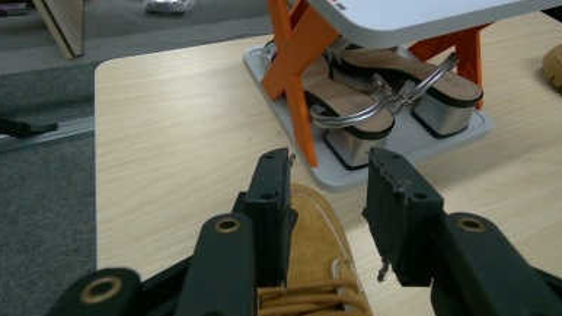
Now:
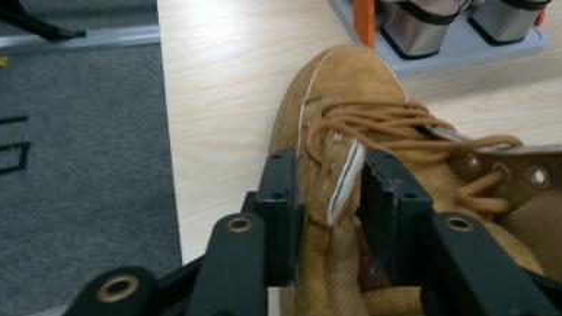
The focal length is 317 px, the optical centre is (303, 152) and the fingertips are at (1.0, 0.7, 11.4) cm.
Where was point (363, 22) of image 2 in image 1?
[302, 141]
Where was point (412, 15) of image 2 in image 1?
[349, 132]
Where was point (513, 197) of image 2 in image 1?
out of view
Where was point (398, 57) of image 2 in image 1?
[343, 168]
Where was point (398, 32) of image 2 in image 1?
[340, 143]
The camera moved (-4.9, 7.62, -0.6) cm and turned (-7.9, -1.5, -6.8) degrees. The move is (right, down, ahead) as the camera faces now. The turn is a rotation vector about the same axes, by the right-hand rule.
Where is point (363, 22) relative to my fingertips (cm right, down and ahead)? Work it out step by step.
Same point in image 1: (302, 141)
Lens distortion: small
Corrected for the turn = (302, 141) rotated by (7.9, 1.5, 6.8) degrees = (314, 97)
Parallax in y = 97 − 22 = 75 px
Pixels from centre = 97 − 152 = -55 px
Depth = (focal length × move down − pixels from centre × move ahead) ÷ parallax = (317 × 7.62 − (-55) × (-0.6)) ÷ 75 = (2415.54 − 33) ÷ 75 = 2382.54 ÷ 75 = 31.8 cm
Right of the camera = (x − centre x) × depth ÷ focal length = (363 − 303) × 31.8 ÷ 317 = 6.0 cm
Down from the camera = (y − centre y) × depth ÷ focal length = (22 − 152) × 31.8 ÷ 317 = -13.0 cm
From the fingertips = (right, down, depth) − fingertips = (6.0, -13.0, 31.8) − (1.0, 0.7, 11.4) = (5.0, -13.7, 20.4) cm
Between the fingers? no
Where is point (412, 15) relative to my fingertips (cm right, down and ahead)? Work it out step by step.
Same point in image 1: (349, 132)
Lens distortion: small
Corrected for the turn = (349, 132) rotated by (7.9, 1.5, 6.8) degrees = (363, 94)
Parallax in y = 94 − 15 = 79 px
Pixels from centre = 94 − 152 = -58 px
Depth = (focal length × move down − pixels from centre × move ahead) ÷ parallax = (317 × 7.62 − (-58) × (-0.6)) ÷ 79 = (2415.54 − 34.8) ÷ 79 = 2380.74 ÷ 79 = 30.1 cm
Right of the camera = (x − centre x) × depth ÷ focal length = (412 − 303) × 30.1 ÷ 317 = 10.3 cm
Down from the camera = (y − centre y) × depth ÷ focal length = (15 − 152) × 30.1 ÷ 317 = -13.0 cm
From the fingertips = (right, down, depth) − fingertips = (10.3, -13.0, 30.1) − (1.0, 0.7, 11.4) = (9.3, -13.7, 18.7) cm
Between the fingers? no
